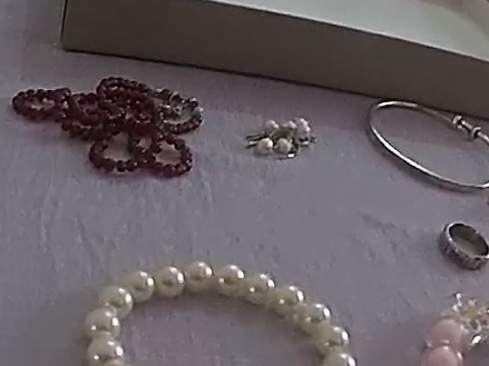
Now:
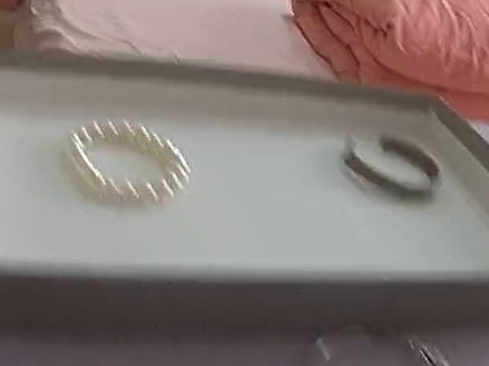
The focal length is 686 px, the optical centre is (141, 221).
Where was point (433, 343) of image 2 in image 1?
[475, 124]
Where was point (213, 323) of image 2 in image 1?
[287, 67]
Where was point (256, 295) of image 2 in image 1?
[325, 43]
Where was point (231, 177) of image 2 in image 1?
out of view
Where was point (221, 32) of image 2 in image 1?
out of view
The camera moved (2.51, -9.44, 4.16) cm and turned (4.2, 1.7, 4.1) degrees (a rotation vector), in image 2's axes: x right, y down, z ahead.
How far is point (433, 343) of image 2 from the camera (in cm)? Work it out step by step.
In image 1: (475, 124)
Lens distortion: too large to triangulate
Depth ≈ 29.5 cm
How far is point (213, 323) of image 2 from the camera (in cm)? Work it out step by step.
In image 1: (287, 67)
Lens distortion: too large to triangulate
Depth ≈ 27.4 cm
